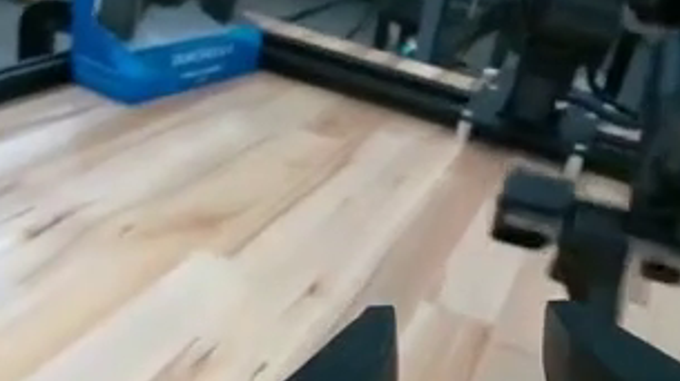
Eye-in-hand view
camera-to-point at column 625, row 148 distance ... 651 millimetres
depth of the point at column 453, row 114 ... 686 millimetres
the point at column 235, row 148 z-depth ... 565 millimetres
